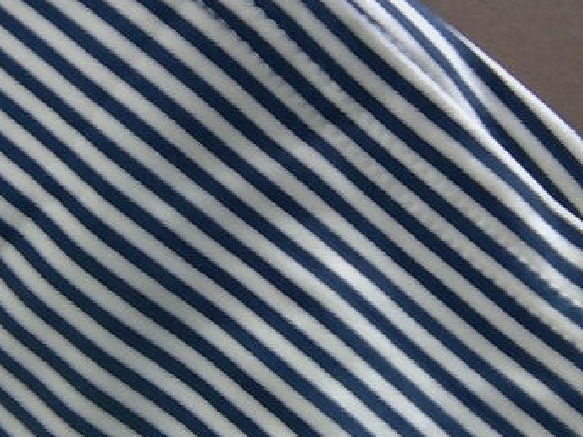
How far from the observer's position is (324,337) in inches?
6.00

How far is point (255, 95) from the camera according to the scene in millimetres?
154

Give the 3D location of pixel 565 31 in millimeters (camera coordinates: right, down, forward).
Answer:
(54, -37, 163)

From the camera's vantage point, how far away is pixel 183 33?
15.2cm

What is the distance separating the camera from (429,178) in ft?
0.504

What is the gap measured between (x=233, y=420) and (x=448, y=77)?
7.8cm

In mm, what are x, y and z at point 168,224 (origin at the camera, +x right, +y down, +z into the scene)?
(-23, 1, 148)

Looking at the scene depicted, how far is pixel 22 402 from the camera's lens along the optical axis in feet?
0.473

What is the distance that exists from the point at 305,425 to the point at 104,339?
42 mm

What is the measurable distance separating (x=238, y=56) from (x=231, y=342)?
0.182 ft

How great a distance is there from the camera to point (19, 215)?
14.8 centimetres

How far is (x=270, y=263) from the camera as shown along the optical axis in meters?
0.154

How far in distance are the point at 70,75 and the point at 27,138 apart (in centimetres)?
1.5

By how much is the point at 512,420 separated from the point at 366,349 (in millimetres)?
30

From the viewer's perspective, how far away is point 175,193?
0.149 m

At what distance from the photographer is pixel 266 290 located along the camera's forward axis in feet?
0.503

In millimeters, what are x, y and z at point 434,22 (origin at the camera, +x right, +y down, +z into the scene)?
(27, -38, 157)

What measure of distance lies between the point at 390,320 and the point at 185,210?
0.045 meters
